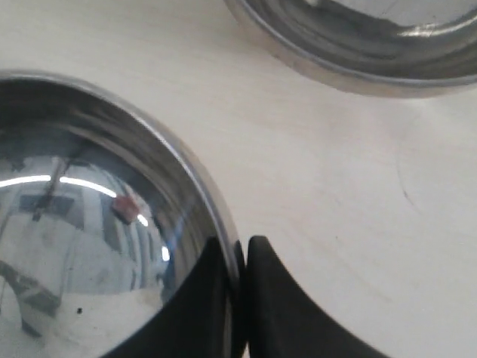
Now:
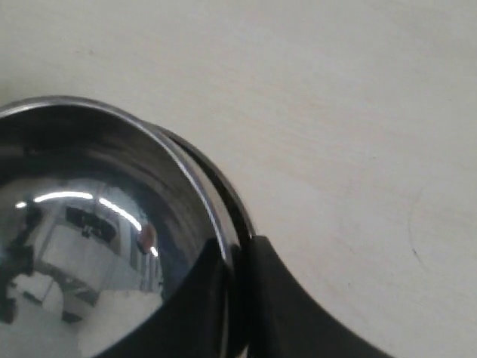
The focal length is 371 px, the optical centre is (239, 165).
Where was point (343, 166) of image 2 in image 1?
[320, 105]
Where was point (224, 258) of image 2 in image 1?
on the gripper
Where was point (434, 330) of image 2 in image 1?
[432, 277]
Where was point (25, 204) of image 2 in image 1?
out of view
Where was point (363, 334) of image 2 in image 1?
[356, 290]
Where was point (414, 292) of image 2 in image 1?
[408, 239]
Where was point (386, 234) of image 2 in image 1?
[374, 178]
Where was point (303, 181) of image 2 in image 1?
[276, 127]
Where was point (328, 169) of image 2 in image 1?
[304, 110]
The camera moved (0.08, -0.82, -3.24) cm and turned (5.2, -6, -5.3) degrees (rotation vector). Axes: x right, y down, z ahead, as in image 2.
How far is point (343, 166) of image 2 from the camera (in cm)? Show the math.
In image 1: (320, 105)
Lens distortion: small
Corrected for the turn = (320, 105) rotated by (-5.2, 6, 5.3) degrees = (365, 148)
Shift in x = 365 - 343 = 22 px
Pixels from centre = 365 - 239 = 126 px
Depth = (focal length * move right - pixels from centre * move ahead) / shift = (371 * 0.08 - 126 * (-3.24)) / 22 = (29.68 - (-408.24)) / 22 = 437.92 / 22 = 19.9 cm
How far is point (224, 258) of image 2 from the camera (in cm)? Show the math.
In image 1: it moves with the camera, so can't triangulate
Depth ~ 10.1 cm
